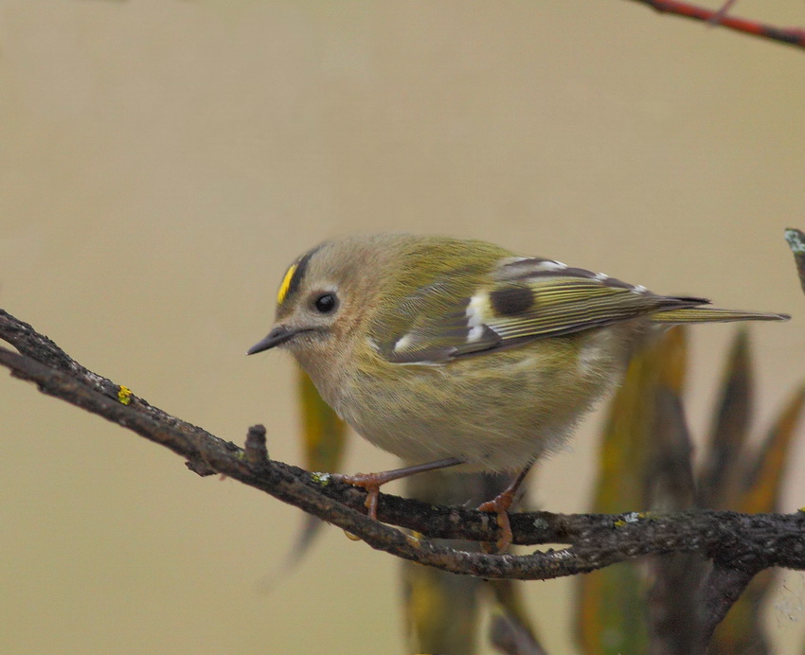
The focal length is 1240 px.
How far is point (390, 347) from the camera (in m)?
0.206
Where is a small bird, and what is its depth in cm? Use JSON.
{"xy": [464, 347], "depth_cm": 20.1}
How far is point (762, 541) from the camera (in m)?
0.167
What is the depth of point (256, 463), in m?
0.142
